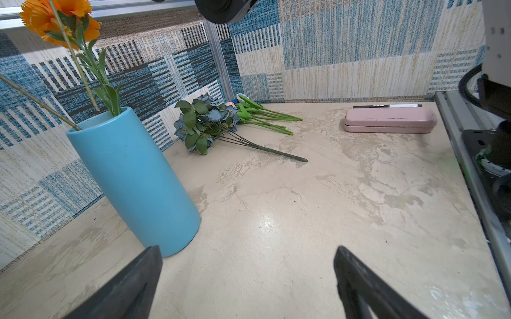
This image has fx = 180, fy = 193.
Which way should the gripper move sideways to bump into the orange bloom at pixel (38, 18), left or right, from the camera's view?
left
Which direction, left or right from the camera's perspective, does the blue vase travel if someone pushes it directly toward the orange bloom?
left
